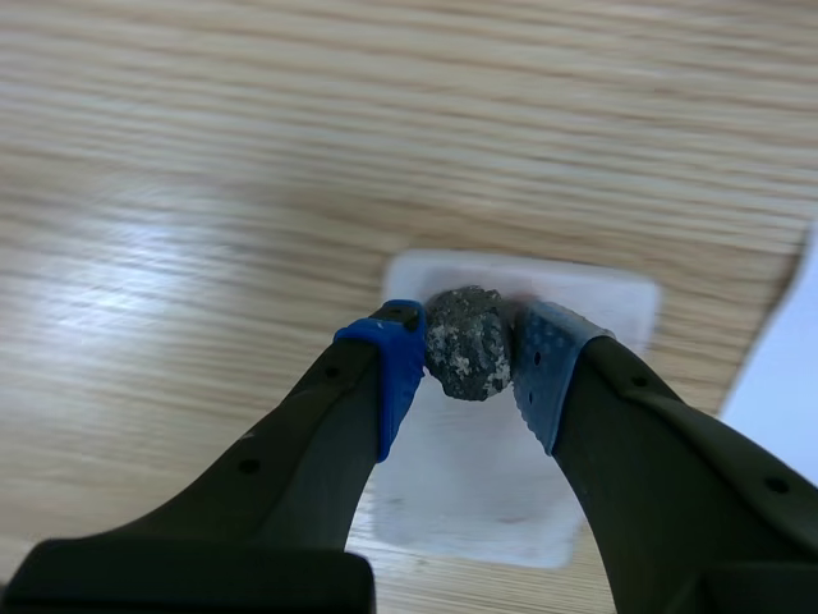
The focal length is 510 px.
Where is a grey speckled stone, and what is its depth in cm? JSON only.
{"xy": [469, 343], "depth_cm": 12.8}
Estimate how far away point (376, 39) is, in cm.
10.3
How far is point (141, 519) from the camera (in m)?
0.07
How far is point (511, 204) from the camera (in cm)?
11.7
